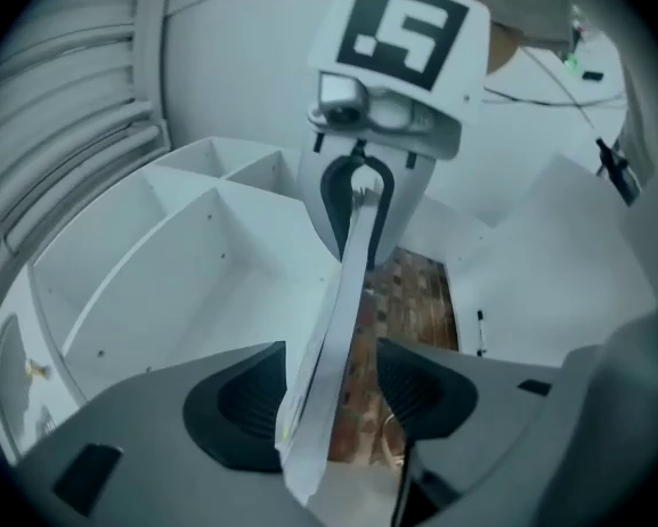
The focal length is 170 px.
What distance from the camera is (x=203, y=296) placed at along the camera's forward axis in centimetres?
38.2

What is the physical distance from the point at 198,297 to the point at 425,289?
2.467 feet

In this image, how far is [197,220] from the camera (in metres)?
0.294

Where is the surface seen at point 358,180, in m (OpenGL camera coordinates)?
(0.091, 0.255, -0.496)

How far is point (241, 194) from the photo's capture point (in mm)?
312

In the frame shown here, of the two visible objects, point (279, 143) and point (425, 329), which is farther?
point (279, 143)

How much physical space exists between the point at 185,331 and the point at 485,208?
1180 mm

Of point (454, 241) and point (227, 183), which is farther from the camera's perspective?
point (454, 241)

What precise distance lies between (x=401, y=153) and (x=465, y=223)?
23.66 inches

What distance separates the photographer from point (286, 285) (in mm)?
465

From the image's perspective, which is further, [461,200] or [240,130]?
[240,130]

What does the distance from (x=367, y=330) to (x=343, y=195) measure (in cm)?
44.0

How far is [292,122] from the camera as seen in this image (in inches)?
27.04

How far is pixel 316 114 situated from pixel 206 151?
27.11 inches

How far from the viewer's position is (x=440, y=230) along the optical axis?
1.834ft

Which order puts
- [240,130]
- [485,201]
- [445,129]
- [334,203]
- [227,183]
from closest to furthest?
1. [445,129]
2. [334,203]
3. [227,183]
4. [485,201]
5. [240,130]

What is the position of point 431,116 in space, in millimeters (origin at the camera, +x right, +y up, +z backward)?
(60, 86, -73)

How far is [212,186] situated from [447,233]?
72.7 cm

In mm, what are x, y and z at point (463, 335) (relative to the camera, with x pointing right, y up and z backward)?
(420, -232, -441)

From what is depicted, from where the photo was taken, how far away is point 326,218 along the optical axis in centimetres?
13.5

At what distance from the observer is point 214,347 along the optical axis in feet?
1.081

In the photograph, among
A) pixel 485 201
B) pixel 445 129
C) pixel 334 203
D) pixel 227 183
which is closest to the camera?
pixel 445 129

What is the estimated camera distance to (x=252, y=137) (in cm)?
77.5
